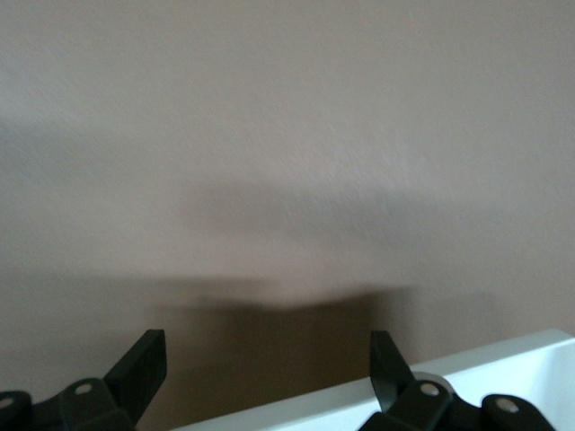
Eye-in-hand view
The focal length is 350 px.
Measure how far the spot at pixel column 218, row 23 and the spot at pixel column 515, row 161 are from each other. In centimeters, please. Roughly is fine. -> I get 22 centimeters.
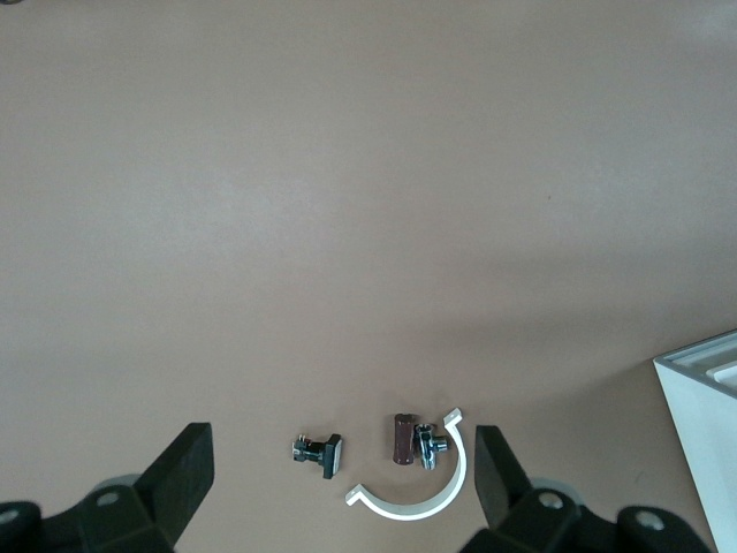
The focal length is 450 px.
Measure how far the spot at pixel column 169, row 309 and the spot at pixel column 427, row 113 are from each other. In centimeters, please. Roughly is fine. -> I get 43 centimeters.
